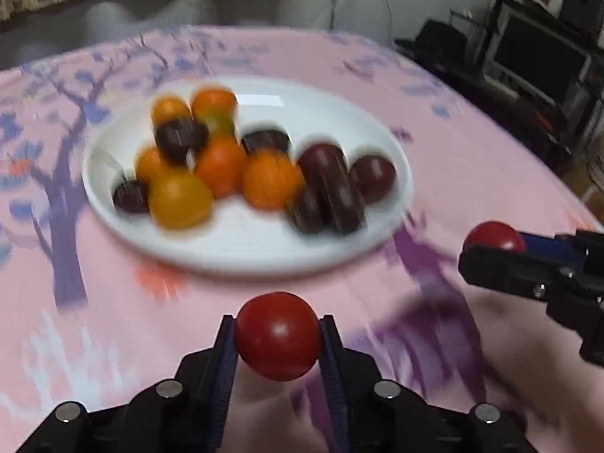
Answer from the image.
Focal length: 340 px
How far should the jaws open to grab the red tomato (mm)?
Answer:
Around 29 mm, I'd say.
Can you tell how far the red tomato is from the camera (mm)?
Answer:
The red tomato sits about 103 mm away.
